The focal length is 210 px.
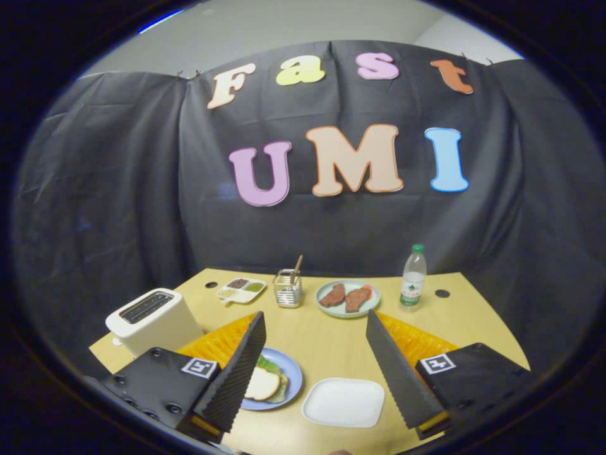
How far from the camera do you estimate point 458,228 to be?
0.658 metres

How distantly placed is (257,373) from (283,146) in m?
0.874

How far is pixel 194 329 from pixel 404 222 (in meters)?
0.822

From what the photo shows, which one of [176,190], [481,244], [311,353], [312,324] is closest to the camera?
[311,353]

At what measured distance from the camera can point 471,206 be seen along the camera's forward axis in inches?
24.48

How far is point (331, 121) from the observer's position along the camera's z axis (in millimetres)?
717

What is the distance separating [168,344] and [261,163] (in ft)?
2.717

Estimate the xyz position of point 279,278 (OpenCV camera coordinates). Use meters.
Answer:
(-0.079, 0.190, 0.657)

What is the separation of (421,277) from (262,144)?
0.830 meters

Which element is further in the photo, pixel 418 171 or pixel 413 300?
pixel 418 171

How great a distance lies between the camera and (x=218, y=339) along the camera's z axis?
95 millimetres

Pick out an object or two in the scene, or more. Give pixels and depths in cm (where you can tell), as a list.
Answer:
- orange ridged tray [415,341]: 8.4 cm
- round blue plate [293,387]: 29.2 cm
- desk [326,344]: 43.9 cm
- pale bread slice [261,383]: 28.5 cm
- white toaster [153,319]

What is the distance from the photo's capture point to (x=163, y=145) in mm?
857

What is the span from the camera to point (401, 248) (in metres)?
0.775

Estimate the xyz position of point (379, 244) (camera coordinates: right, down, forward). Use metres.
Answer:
(0.308, 0.077, 0.800)

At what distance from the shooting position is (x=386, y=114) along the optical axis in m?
0.646

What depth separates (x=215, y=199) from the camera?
3.133 ft
